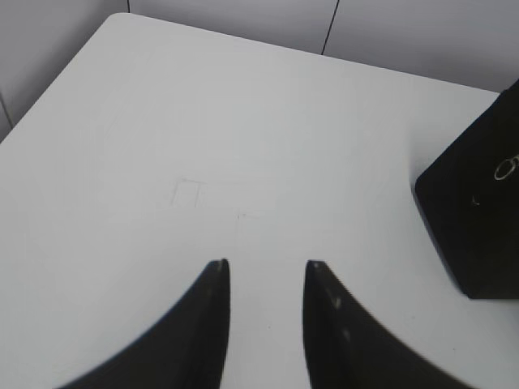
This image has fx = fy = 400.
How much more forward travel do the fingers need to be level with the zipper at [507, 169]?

9 in

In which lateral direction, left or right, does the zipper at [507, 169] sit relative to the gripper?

right

